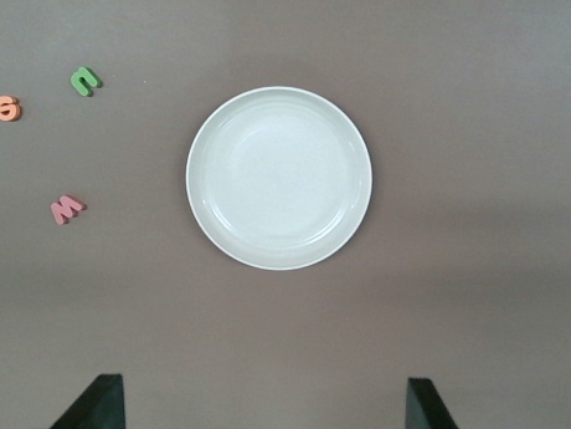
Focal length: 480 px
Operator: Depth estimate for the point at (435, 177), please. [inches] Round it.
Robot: 21 inches
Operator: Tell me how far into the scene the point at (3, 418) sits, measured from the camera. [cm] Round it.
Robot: 62 centimeters
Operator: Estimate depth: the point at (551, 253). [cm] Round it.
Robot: 55 centimeters
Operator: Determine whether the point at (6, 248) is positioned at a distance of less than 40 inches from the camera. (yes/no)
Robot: yes
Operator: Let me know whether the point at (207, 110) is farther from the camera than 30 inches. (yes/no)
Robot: no
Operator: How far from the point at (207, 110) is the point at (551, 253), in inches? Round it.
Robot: 17 inches
